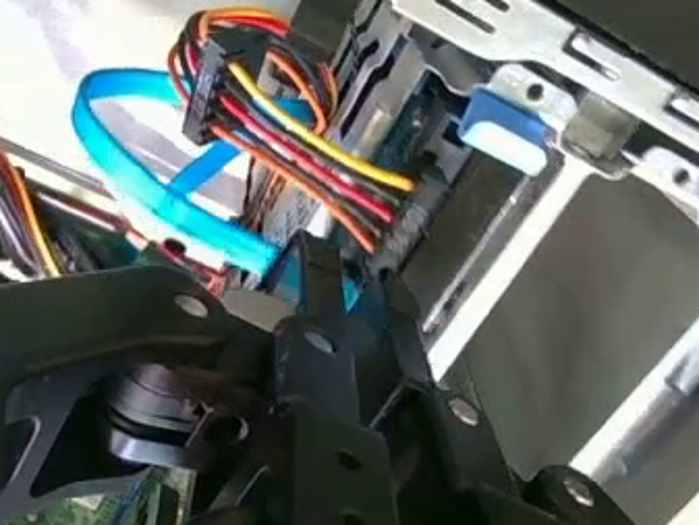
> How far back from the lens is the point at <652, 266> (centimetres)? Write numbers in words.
twenty-three centimetres
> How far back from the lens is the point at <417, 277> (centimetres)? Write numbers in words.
eighteen centimetres
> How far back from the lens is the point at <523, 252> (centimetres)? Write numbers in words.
eighteen centimetres
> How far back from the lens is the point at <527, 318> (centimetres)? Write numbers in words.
twenty-nine centimetres
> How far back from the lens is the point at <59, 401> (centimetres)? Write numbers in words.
nine centimetres
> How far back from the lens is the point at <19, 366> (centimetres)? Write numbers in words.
nine centimetres
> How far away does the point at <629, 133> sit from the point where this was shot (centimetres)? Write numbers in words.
seventeen centimetres
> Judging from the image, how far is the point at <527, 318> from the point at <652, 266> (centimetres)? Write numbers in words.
seven centimetres
